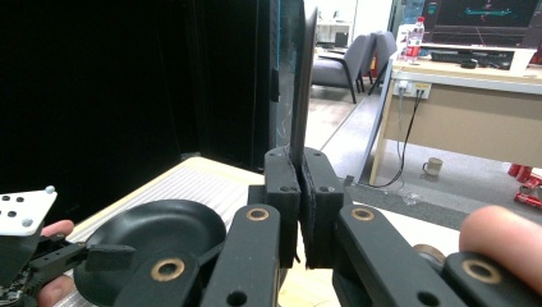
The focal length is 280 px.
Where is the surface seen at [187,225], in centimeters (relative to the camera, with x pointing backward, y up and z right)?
(-47.3, -12.4, -14.1)

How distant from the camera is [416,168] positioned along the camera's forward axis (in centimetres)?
196.7

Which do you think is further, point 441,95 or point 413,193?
point 413,193

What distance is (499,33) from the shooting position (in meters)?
1.526

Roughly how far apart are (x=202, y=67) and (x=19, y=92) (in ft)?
2.629

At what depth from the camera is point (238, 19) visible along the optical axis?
1.337 meters

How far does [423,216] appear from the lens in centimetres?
150.0

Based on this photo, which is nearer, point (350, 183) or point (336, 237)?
point (336, 237)

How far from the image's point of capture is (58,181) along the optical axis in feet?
3.546

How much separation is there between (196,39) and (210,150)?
641 millimetres

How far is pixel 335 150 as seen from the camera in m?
2.224

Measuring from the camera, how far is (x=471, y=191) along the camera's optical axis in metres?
1.719

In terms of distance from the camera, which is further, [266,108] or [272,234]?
[266,108]

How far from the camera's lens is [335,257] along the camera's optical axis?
7.9 cm

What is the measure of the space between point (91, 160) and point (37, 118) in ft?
0.882

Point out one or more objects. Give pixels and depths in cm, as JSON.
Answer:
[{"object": "thin dark flat utensil", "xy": [304, 77], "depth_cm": 8.6}]

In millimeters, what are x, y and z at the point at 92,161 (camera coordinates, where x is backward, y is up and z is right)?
(-1183, -36, -760)

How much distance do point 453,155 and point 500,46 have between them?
86.4 cm
